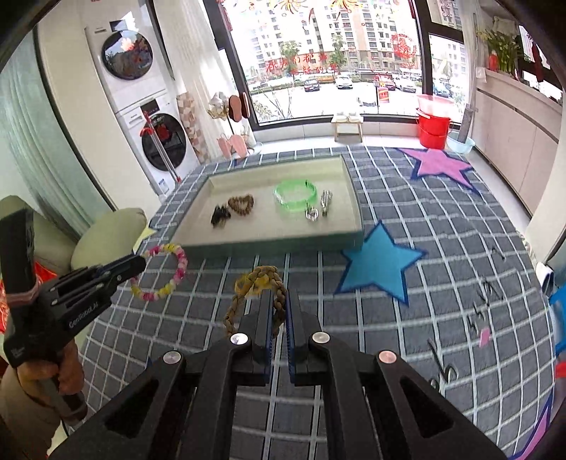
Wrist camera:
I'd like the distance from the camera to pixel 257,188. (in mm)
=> 419 millimeters.
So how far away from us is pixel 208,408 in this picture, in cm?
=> 4.2 centimeters.
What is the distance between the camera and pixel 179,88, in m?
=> 1.499 meters.
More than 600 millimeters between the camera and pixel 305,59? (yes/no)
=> Yes.
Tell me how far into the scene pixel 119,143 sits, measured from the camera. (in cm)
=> 81.7 centimeters.
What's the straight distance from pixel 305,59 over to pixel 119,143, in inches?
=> 64.2 inches.
